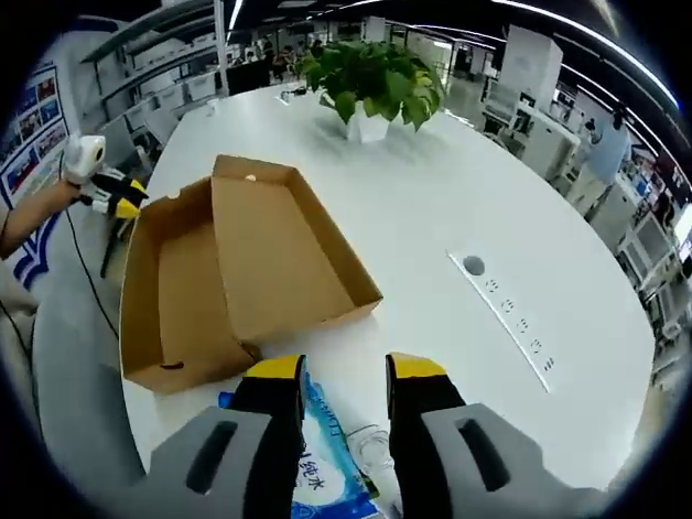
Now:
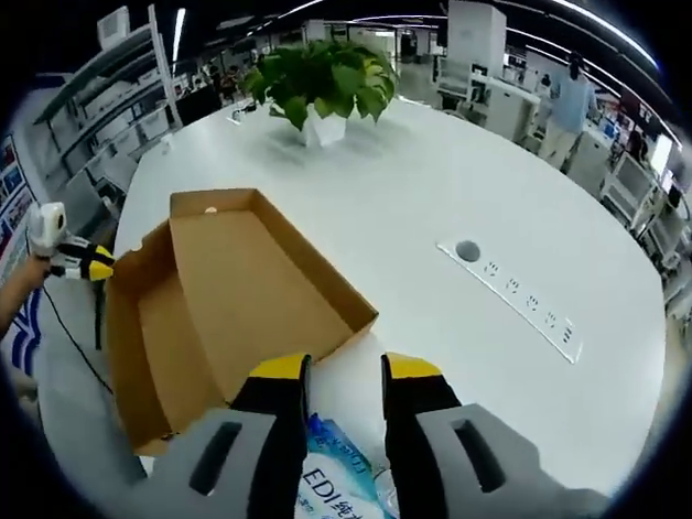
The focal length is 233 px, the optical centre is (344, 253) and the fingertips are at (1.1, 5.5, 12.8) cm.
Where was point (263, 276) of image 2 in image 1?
[289, 243]
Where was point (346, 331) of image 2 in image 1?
[349, 304]
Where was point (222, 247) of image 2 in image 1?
[256, 211]
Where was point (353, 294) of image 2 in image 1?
[364, 276]
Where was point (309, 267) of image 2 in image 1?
[329, 245]
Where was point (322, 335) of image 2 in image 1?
[329, 303]
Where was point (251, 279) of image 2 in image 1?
[278, 244]
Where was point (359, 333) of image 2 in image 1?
[360, 309]
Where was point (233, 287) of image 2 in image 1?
[261, 246]
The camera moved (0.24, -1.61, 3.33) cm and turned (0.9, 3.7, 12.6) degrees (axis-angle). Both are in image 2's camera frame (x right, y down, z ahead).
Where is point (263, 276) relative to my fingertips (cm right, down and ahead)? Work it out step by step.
Same point in image 1: (289, 243)
Lens distortion: too large to triangulate
Depth by eye ≈ 26.7 cm
Right of the camera ≈ -9.7 cm
Down from the camera ≈ 2.7 cm
Offset = (right, down, depth) − fingertips = (-9.7, 2.7, 26.7) − (1.1, 5.5, 12.8) = (-10.8, -2.8, 13.9) cm
Between the fingers? no
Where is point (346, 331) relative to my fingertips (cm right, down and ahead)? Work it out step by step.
Same point in image 1: (349, 304)
Lens distortion: too large to triangulate
Depth by eye ≈ 24.1 cm
Right of the camera ≈ 0.2 cm
Down from the camera ≈ 8.3 cm
Offset = (right, down, depth) − fingertips = (0.2, 8.3, 24.1) − (1.1, 5.5, 12.8) = (-0.9, 2.8, 11.3) cm
Between the fingers? no
